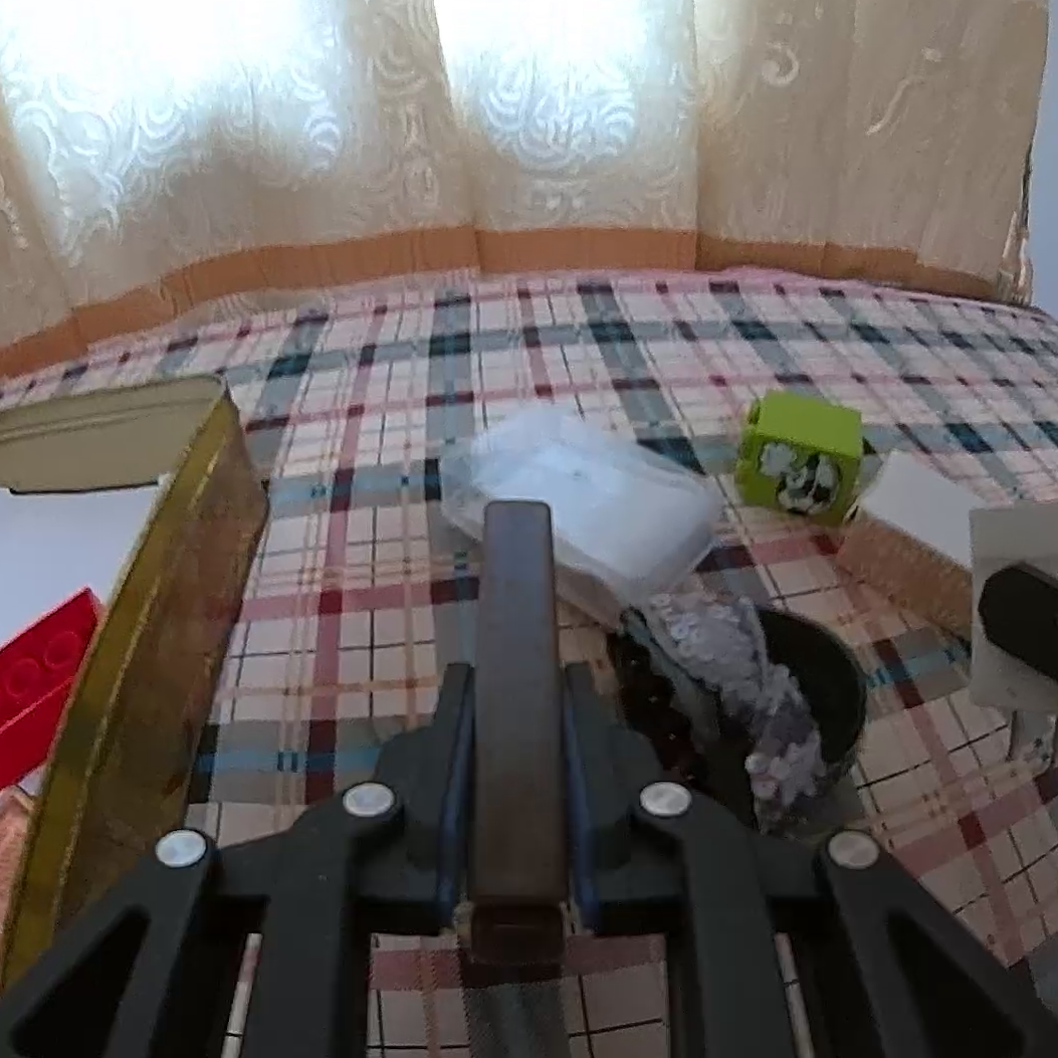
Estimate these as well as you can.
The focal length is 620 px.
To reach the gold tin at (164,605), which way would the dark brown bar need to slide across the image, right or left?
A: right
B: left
B

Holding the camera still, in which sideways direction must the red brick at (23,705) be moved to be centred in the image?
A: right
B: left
A

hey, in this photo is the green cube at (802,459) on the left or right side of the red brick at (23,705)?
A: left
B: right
B

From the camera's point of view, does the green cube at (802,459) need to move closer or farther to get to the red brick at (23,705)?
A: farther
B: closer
B

